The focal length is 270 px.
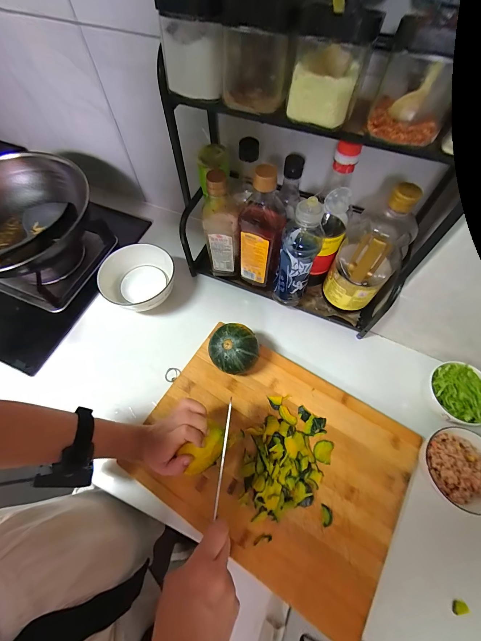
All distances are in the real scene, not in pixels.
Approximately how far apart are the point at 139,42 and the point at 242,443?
0.67 metres

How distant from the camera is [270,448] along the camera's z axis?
439mm

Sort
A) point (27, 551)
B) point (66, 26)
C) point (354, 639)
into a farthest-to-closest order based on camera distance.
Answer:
point (66, 26) > point (354, 639) > point (27, 551)

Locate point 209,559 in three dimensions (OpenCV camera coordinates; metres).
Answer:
(-0.032, 0.246, 0.282)

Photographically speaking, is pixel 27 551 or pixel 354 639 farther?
pixel 354 639

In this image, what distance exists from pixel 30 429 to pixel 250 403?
1.027 ft

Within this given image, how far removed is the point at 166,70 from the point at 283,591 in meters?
0.70

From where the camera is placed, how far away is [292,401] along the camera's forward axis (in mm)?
489

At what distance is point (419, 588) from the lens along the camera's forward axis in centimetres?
41.5

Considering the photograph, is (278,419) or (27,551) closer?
(27,551)

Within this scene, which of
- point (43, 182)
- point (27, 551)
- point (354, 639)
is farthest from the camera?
point (43, 182)

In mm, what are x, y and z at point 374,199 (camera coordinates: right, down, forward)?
(236, -213, 482)

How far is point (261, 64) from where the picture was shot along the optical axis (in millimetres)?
281

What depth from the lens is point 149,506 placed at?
1.430 feet

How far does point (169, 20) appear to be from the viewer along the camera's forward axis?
0.29 metres

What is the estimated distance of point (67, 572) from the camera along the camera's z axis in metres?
0.29

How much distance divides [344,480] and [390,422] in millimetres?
129

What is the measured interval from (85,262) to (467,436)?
0.83 m

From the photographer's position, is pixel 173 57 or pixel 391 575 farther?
pixel 391 575

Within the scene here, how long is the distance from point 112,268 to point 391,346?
0.60 m

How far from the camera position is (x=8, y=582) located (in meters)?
0.26

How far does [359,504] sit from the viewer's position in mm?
419

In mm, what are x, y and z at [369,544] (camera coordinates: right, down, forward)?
(187, 324, 396)
